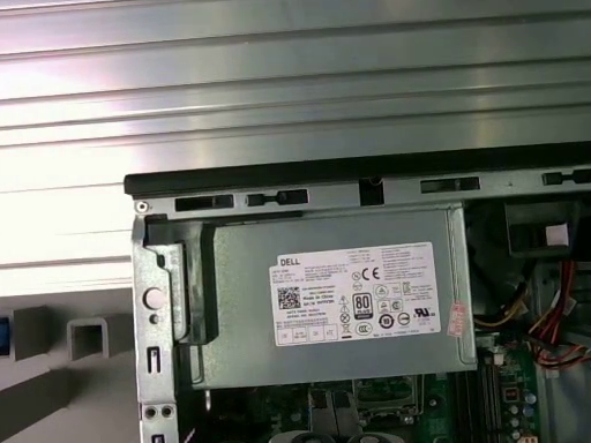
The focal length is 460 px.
**depth check: the spot at pixel 171,141 vs the spot at pixel 251,332, which is farther
Answer in a sentence.**
Of the two, the spot at pixel 171,141 and the spot at pixel 251,332, the farther is the spot at pixel 171,141.

**Estimate the distance from the camera to the spot at pixel 34,189. (in millimeters) Answer in a sentence.**
Looking through the camera, the spot at pixel 34,189 is about 386 millimeters away.

**Is the spot at pixel 241,37 less than 170 millimeters out from the lens? (Y/N)**
N

**Distance from the spot at pixel 16,441 to the spot at pixel 241,37? (in millimeters) Answer in a sentence.**
The Euclidean distance from the spot at pixel 241,37 to the spot at pixel 16,441 measures 377 millimeters.

**Which is at a greater distance from the camera, the spot at pixel 16,441 or the spot at pixel 562,210? Answer in a sentence.**
Checking the spot at pixel 16,441 against the spot at pixel 562,210, the farther from the camera turns out to be the spot at pixel 16,441.

**In this picture, how far from the camera is the spot at pixel 112,58? (in millimeters) Answer in a sentence.**
Seen from the camera, the spot at pixel 112,58 lies at a depth of 393 millimeters.

